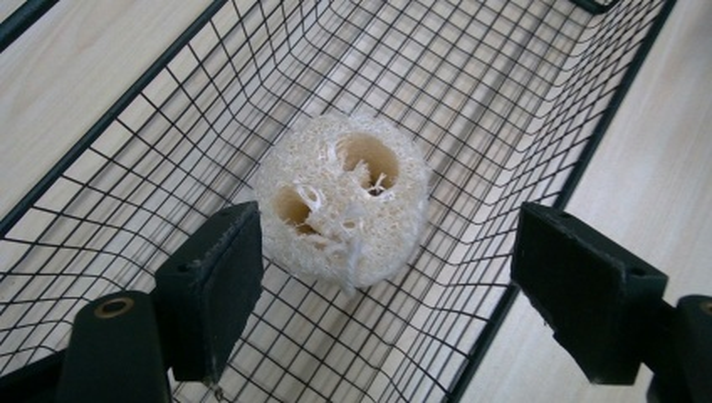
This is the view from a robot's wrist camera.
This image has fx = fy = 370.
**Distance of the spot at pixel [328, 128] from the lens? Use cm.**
Approximately 12.8 centimetres

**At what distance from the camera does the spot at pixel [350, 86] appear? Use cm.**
Approximately 21.7 centimetres

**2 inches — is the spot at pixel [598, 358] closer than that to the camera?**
No

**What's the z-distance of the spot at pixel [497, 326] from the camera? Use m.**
Approximately 0.114 metres

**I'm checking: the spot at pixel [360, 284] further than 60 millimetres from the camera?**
Yes

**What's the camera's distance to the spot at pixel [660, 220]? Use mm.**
Approximately 213 millimetres

